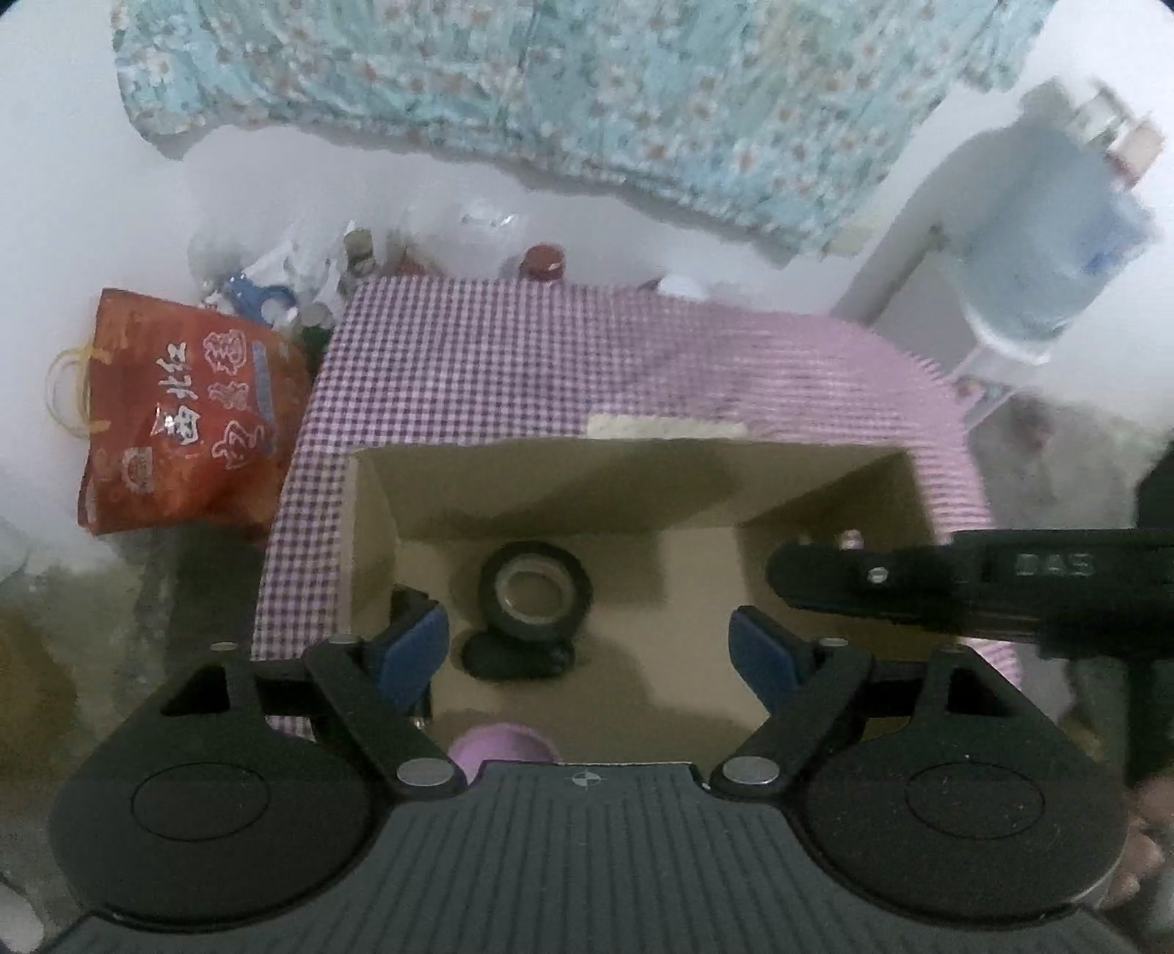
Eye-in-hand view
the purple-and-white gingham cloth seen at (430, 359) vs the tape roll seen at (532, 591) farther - The purple-and-white gingham cloth
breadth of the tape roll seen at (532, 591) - 6.5cm
